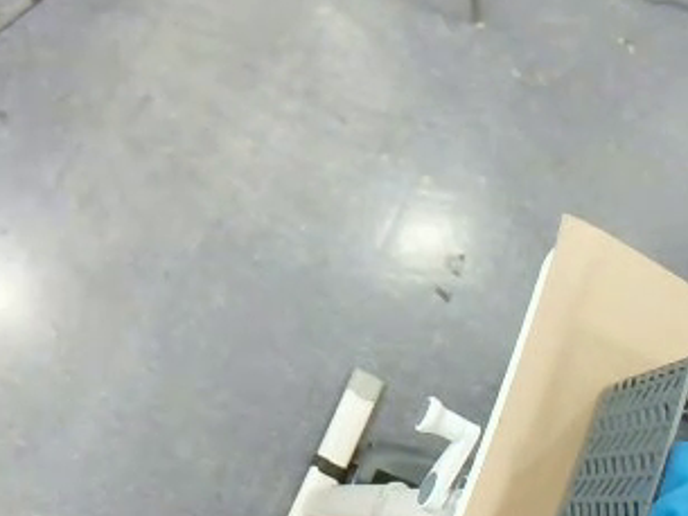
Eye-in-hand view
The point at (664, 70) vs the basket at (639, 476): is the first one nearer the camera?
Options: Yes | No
No

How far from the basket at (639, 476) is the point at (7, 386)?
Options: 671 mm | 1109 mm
1109 mm

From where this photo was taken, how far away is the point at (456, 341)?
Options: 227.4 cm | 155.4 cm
155.4 cm

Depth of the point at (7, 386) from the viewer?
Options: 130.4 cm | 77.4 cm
130.4 cm

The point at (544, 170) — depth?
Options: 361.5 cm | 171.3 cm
171.3 cm

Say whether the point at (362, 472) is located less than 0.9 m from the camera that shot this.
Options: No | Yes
No

